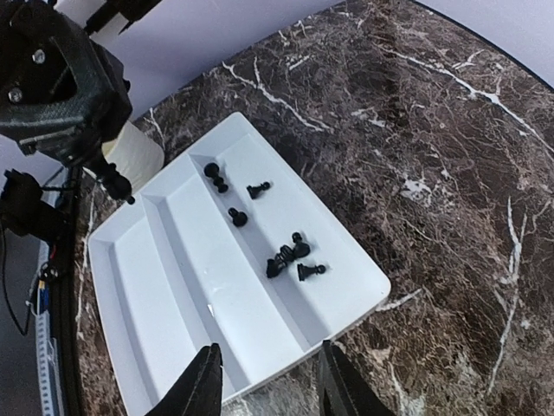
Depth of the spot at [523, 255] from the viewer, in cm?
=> 18.6 cm
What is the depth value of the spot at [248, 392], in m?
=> 0.216 m
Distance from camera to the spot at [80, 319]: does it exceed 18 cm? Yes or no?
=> yes
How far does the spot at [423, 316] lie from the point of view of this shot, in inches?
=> 8.0 in
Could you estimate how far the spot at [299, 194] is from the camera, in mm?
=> 297 mm
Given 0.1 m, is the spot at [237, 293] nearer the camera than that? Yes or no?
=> no
